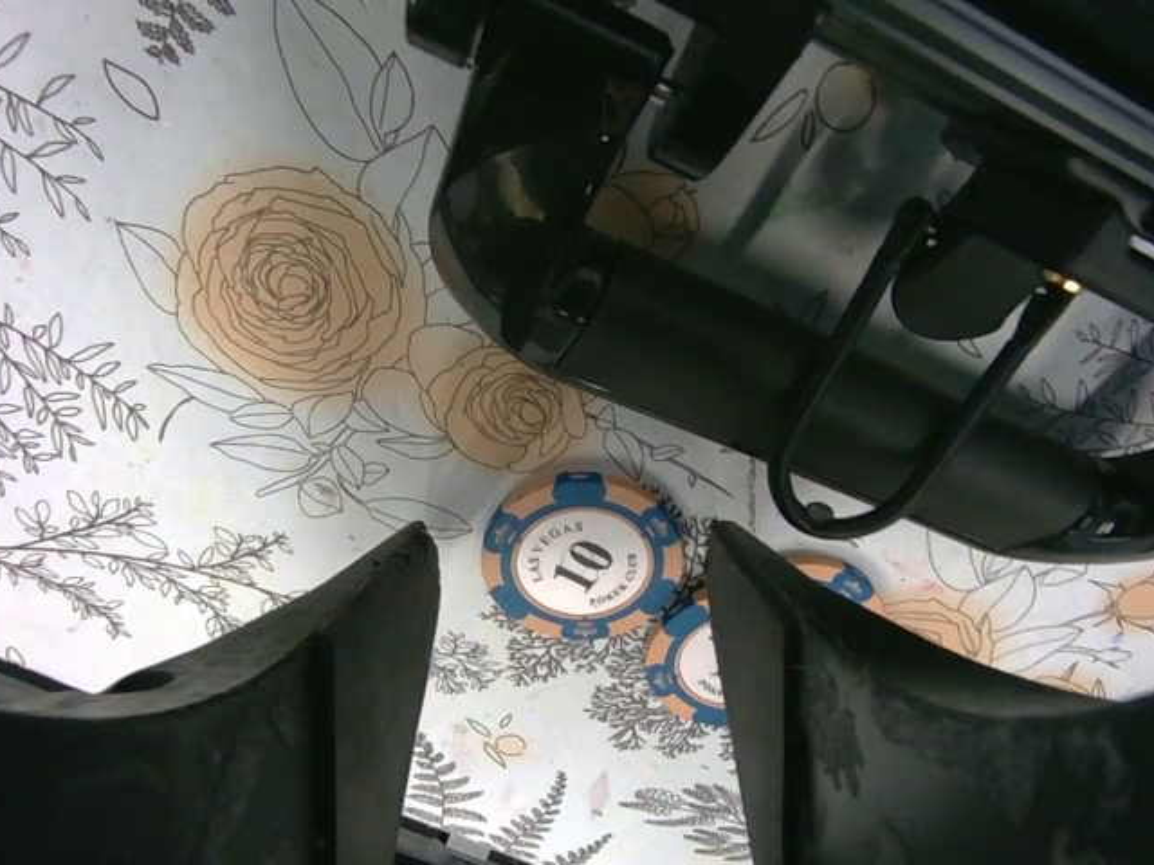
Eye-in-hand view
With the gripper opened to 2 cm, will the poker chip near (581, 539) fit between the fingers? Reply YES or NO.
Answer: NO.
What's the depth to the poker chip near (581, 539)?
Answer: ~15.4 cm.
